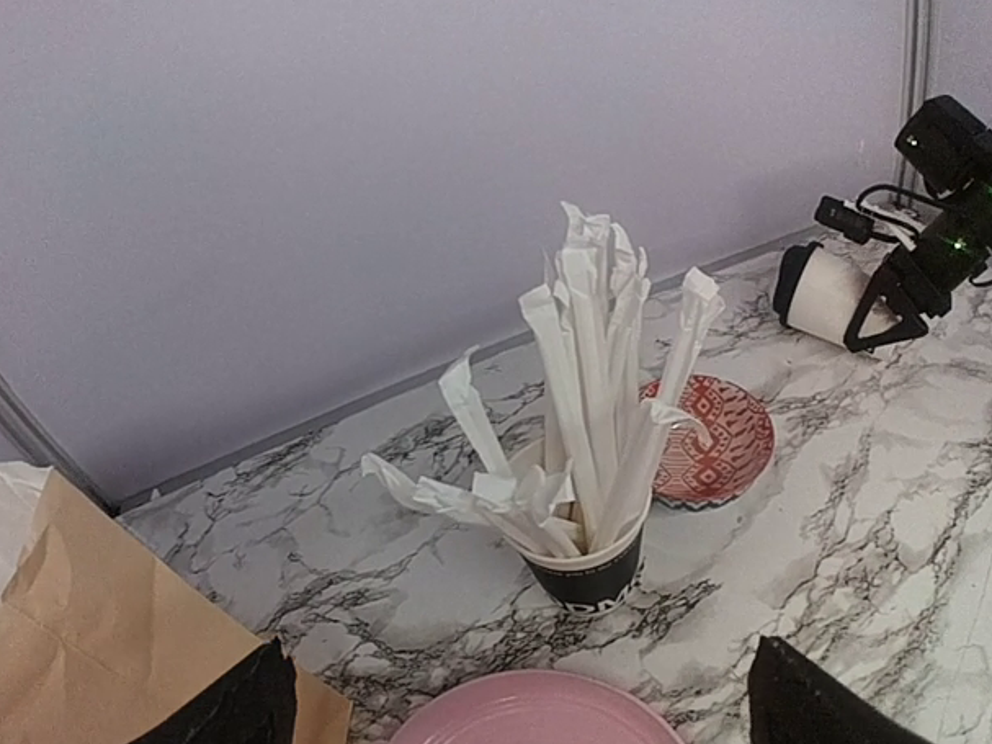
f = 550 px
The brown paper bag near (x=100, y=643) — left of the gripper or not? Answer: yep
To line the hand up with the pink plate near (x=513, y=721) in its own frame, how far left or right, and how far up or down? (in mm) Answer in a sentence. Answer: Aligning the claw with the pink plate near (x=513, y=721) in gripper coordinates takes 2 mm left and 221 mm down.
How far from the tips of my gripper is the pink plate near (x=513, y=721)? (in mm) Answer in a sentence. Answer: From the end effector fingertips to the pink plate near (x=513, y=721) it is 255 mm.
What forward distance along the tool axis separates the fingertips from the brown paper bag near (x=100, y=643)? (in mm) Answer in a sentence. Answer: Ignoring sideways offset, the brown paper bag near (x=100, y=643) is ahead of the fingertips along the gripper's axis by 38 mm.
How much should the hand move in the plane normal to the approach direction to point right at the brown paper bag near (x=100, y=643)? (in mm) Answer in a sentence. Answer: The alignment correction needed for the brown paper bag near (x=100, y=643) in the gripper's own frame is 159 mm left and 63 mm down.
